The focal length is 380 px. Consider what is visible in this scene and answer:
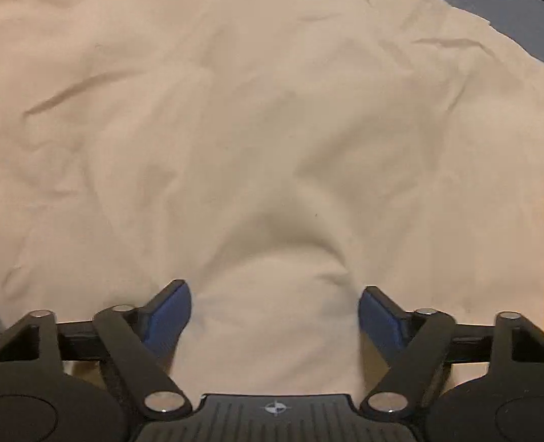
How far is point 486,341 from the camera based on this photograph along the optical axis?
7.9 centimetres

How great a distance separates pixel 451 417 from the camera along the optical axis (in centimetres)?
5.1

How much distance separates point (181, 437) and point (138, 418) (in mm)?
11

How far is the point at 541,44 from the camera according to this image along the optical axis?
404 millimetres

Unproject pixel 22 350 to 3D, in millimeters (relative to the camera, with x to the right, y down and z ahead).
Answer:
(-59, 31, 72)

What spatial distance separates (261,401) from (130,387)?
2.4 centimetres

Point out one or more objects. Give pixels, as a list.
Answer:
- large cream shirt [261, 107]

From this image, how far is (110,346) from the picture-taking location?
0.247 ft

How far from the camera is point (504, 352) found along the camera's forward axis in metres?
0.068

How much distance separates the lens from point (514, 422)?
0.046 m

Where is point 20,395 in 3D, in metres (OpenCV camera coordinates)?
(-0.045, 0.032, 0.051)

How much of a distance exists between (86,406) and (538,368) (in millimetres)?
85

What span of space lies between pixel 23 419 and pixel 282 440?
1.67 inches

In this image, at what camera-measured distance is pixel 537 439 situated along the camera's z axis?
0.041m

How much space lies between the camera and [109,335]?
80 millimetres
